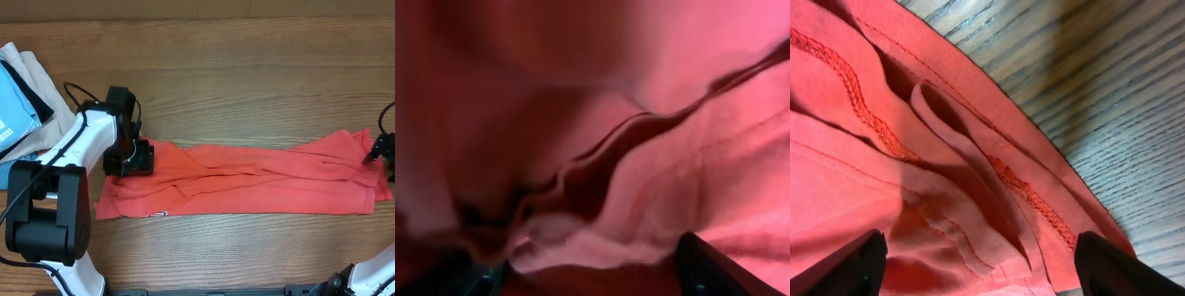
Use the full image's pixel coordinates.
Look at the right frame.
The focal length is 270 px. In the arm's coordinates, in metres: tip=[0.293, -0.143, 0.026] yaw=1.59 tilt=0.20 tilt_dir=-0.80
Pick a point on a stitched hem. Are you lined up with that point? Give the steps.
Stitched hem: pixel (827, 61)
Going straight down, the gripper lands at: (988, 196)
Offset right in the image: about -0.062 m
Offset up in the image: about 0.054 m
Image right, in the arm's axes = (cos(yaw), sin(yaw)) = (cos(1.59), sin(1.59)) = (-0.019, 1.000)
Image up, in the arm's axes = (-sin(yaw), cos(yaw)) = (-1.000, -0.019)
Move = offset right * image right + offset up * image up = -0.062 * (-0.019, 1.000) + 0.054 * (-1.000, -0.019) = (-0.053, -0.063) m
New position = tip + move = (0.293, -0.143) + (-0.053, -0.063) = (0.240, -0.206) m
Distance to move = sqrt((-0.053)^2 + (-0.063)^2) = 0.082 m
Lined up (within 0.02 m)? 0.082 >= 0.02, so no
